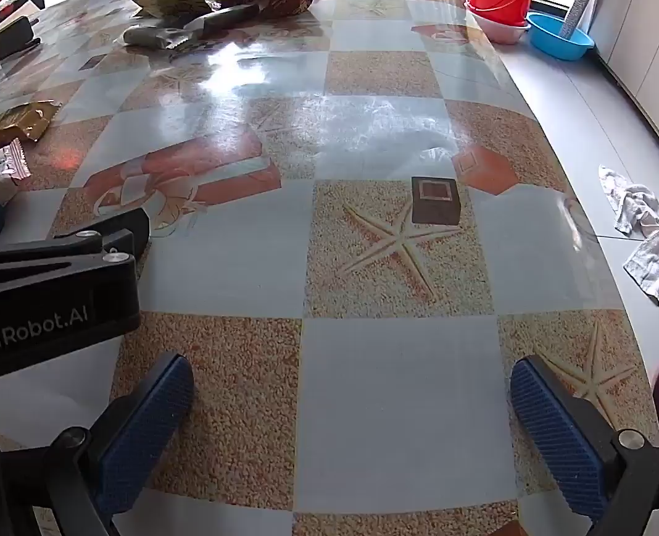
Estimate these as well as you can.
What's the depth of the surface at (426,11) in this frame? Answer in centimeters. The camera is 27.0 cm from the surface at (426,11).
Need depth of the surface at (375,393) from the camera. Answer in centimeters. The surface at (375,393) sits about 11.0 cm away.
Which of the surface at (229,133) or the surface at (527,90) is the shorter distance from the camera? The surface at (229,133) sits closer.
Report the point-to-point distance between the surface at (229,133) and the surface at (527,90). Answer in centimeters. Looks like 136.0 cm.
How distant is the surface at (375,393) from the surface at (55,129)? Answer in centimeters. Close to 25.4 cm.
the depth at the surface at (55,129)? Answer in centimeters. Close to 19.7 cm.
